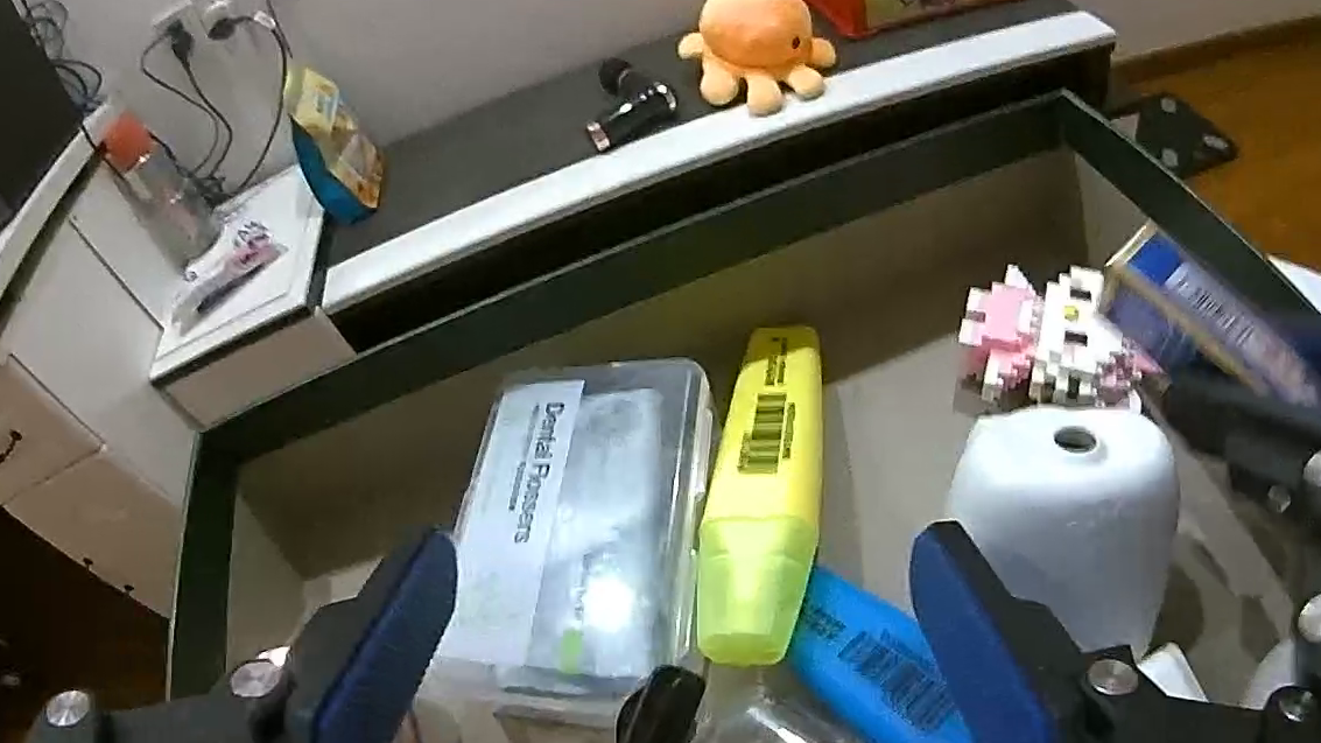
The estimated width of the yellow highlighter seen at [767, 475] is 25 millimeters.
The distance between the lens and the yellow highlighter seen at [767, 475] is 159 millimeters.
